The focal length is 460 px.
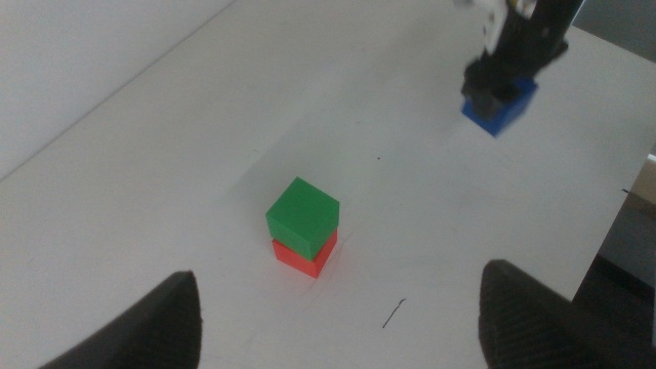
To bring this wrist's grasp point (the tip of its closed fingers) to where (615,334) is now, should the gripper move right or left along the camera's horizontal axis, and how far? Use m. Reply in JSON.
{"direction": "right", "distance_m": 0.045}

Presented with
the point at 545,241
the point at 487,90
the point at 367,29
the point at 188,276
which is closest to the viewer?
the point at 188,276

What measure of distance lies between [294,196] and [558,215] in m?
0.314

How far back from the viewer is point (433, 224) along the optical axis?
53.5cm

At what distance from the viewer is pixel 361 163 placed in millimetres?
584

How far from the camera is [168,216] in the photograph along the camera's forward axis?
21.93 inches

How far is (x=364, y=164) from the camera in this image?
583mm

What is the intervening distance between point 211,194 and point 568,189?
428 mm

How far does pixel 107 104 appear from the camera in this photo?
64.1 centimetres

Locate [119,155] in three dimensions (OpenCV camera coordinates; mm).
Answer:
(-275, -41, 600)

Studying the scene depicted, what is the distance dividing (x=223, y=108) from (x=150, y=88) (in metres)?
0.112

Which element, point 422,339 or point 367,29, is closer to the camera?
point 422,339

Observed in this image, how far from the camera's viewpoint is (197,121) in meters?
0.628

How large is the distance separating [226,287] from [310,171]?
0.173 metres

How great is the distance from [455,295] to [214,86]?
42.6cm

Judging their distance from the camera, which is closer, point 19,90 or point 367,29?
point 19,90

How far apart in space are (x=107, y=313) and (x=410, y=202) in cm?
35.8

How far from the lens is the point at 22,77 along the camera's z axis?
518 millimetres

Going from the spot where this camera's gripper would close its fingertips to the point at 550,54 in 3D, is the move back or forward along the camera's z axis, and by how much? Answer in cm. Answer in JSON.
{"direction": "forward", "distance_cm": 28.1}

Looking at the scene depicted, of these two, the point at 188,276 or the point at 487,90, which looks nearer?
the point at 188,276

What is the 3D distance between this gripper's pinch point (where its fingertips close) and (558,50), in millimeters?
370

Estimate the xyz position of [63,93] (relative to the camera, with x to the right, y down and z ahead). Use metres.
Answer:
(-0.332, -0.115, 0.574)

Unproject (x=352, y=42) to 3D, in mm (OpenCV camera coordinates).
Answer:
(29, -217, 697)

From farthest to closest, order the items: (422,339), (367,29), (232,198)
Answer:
(367,29), (232,198), (422,339)

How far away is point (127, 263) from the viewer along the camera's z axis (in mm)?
528

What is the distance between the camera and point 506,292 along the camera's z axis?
0.336ft

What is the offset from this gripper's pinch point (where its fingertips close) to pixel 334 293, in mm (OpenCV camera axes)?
(-2, 86, 379)
